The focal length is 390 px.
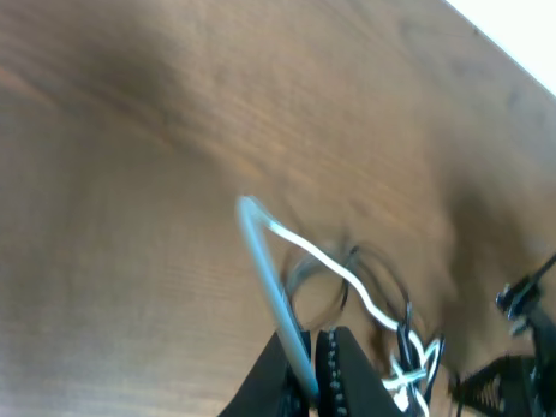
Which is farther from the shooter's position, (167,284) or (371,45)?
(371,45)

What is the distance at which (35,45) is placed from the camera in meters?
0.256

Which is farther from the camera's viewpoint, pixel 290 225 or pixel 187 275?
pixel 290 225

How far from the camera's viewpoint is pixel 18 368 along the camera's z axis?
0.730ft

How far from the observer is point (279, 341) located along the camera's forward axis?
8.3 centimetres

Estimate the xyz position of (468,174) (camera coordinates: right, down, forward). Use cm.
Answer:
(24.4, -4.3, 47.7)

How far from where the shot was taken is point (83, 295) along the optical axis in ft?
0.801

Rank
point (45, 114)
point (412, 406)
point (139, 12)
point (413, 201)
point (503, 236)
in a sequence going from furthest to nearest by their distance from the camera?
point (503, 236) → point (413, 201) → point (412, 406) → point (139, 12) → point (45, 114)

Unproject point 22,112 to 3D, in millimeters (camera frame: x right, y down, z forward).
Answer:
(-152, -57, 246)

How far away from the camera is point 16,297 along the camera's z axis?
22.8 centimetres

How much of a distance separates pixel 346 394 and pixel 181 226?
23.3cm

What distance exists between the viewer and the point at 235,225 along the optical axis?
0.303 m

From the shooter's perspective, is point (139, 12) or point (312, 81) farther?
point (312, 81)

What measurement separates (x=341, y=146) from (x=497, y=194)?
0.276 meters

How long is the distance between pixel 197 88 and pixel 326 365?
0.270 m

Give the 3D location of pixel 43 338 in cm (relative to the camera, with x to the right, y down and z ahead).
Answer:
(-13.1, 7.3, 23.0)

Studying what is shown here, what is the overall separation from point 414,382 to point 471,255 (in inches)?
7.04

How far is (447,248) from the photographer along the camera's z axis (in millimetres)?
429

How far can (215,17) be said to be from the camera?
0.326 metres

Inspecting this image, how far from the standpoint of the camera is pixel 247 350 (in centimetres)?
28.9

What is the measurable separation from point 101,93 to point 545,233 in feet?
2.004

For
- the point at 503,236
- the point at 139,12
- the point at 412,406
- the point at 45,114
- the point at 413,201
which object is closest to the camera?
the point at 45,114

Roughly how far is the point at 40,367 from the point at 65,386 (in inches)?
0.69
